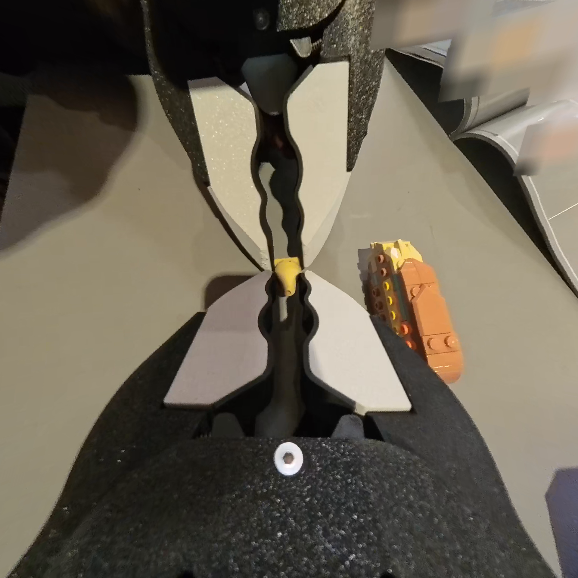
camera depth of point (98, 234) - 0.16 m
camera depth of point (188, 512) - 0.04 m
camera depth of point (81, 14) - 0.17 m
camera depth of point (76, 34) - 0.19 m
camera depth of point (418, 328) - 0.11 m
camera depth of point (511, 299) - 0.17 m
